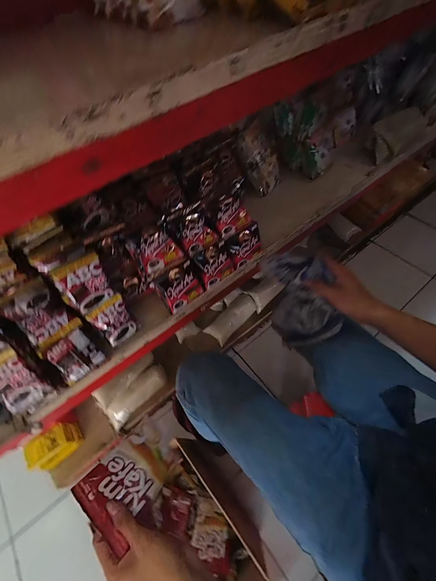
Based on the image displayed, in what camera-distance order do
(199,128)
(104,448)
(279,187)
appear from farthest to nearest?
(104,448)
(279,187)
(199,128)

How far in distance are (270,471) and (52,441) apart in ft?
2.328

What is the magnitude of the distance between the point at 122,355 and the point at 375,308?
1.566ft

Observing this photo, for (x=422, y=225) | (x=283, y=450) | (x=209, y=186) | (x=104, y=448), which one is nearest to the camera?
(x=283, y=450)

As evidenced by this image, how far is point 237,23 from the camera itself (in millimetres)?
365

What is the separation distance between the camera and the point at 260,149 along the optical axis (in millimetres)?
652

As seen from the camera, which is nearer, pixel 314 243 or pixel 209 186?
pixel 209 186

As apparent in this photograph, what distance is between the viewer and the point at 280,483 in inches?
14.50

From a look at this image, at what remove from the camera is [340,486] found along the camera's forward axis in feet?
1.153

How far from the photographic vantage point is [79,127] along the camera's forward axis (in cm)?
21.5

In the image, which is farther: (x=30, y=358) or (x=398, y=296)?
(x=398, y=296)

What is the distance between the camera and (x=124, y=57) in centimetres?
45.8

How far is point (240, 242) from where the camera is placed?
1.885ft

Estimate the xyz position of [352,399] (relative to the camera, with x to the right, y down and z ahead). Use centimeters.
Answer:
(24.5, 19.9, 45.0)

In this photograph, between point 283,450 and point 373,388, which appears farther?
point 373,388

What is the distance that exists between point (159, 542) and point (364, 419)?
1.200ft

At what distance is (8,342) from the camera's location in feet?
1.363

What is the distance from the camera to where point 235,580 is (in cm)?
59.7

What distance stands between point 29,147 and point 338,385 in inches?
21.64

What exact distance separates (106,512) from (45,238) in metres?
0.421

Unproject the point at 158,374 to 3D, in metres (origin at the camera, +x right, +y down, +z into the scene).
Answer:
(-0.200, 0.284, 0.829)

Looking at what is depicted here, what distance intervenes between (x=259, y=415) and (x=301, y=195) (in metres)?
0.590

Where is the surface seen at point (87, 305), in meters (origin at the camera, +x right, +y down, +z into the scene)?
(-0.227, 0.026, 0.428)
